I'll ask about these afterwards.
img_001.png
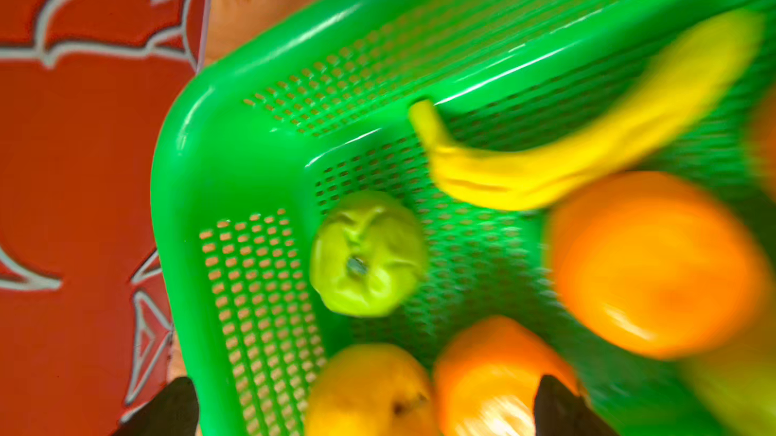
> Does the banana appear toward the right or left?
right
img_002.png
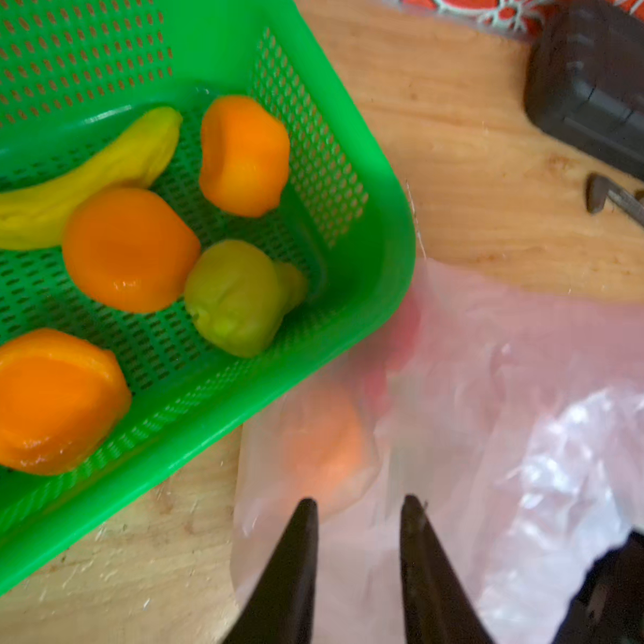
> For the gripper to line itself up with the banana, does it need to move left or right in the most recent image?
left
